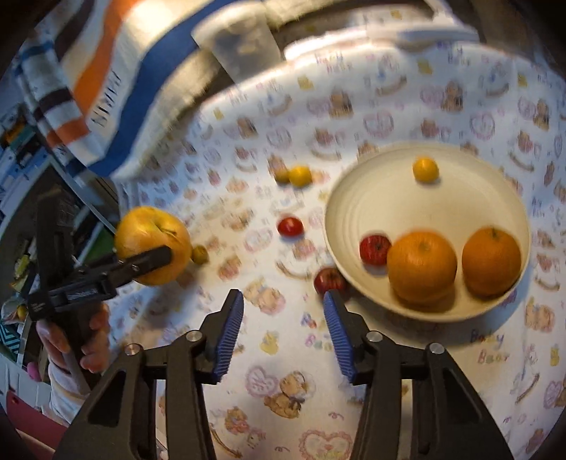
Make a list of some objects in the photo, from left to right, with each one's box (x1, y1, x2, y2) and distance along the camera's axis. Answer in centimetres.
1. yellow cherry tomato: [191, 245, 209, 265]; 24.9 cm
2. yellow cherry tomato: [274, 168, 290, 185]; 27.6 cm
3. red cherry tomato: [277, 217, 304, 237]; 21.2 cm
4. yellow cherry tomato: [289, 166, 312, 188]; 25.7 cm
5. red fruit: [313, 267, 349, 299]; 15.4 cm
6. beige plate: [324, 143, 531, 322]; 20.3 cm
7. red cherry tomato: [359, 234, 392, 266]; 14.9 cm
8. orange fruit: [387, 231, 457, 304]; 10.6 cm
9. yellow cherry tomato: [412, 157, 439, 183]; 17.5 cm

